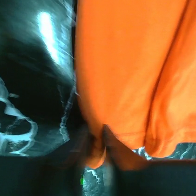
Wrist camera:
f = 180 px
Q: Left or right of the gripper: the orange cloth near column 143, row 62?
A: Looks like right.
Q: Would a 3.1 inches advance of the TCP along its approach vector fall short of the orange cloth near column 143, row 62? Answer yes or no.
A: No.
